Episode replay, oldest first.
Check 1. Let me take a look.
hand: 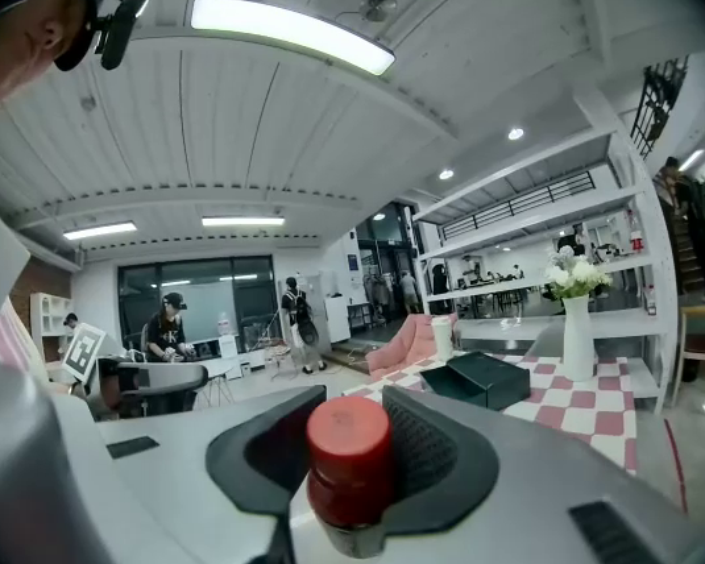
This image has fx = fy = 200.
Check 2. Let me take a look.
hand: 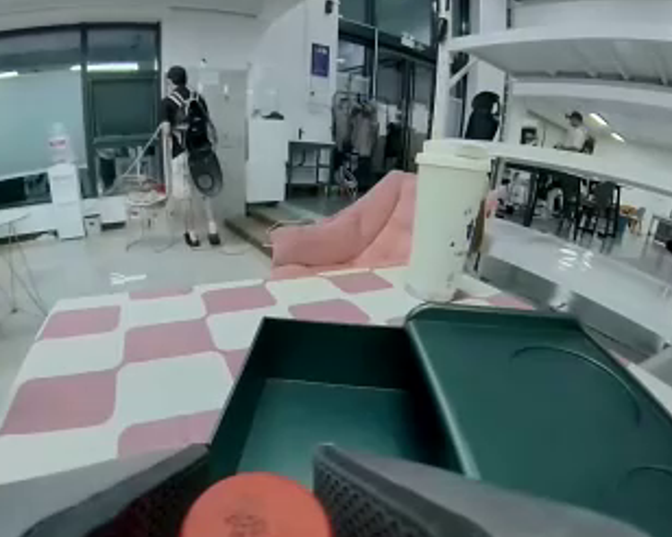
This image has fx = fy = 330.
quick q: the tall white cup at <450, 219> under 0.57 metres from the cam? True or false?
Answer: true
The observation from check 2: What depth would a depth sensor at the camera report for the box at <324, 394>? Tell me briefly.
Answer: Depth: 0.24 metres.
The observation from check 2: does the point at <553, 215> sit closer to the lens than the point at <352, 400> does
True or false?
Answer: false
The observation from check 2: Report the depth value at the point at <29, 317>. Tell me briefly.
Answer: It's about 1.47 metres away.
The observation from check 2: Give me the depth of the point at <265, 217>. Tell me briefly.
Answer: 3.76 metres from the camera.
